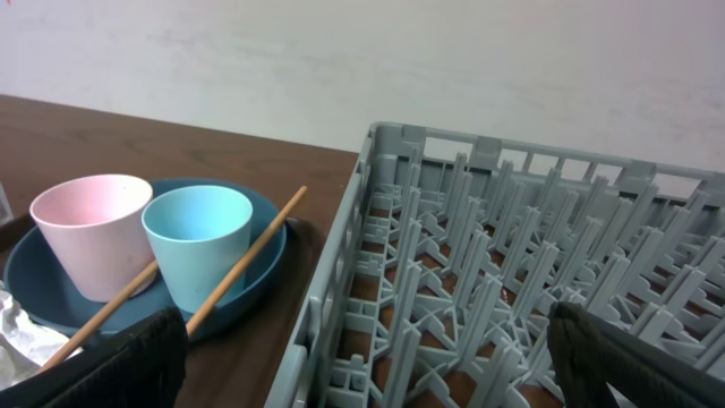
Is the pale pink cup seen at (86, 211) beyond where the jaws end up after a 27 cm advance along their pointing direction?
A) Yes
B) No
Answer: B)
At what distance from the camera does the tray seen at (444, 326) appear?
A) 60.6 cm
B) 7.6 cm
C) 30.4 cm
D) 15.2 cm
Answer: C)
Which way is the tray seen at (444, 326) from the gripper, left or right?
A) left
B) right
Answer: B)
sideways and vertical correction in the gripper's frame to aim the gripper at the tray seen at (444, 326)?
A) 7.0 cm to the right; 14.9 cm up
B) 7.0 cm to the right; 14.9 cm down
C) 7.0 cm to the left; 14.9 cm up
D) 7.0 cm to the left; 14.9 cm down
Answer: B)
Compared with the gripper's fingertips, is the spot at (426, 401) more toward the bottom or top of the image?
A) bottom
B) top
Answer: A)
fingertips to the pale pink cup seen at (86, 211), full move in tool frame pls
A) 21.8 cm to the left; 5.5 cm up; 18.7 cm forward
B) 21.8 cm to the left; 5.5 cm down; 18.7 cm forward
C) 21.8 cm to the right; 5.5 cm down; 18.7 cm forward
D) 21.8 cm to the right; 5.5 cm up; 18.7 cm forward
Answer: B)
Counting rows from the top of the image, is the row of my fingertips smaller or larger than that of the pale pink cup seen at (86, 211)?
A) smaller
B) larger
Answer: B)
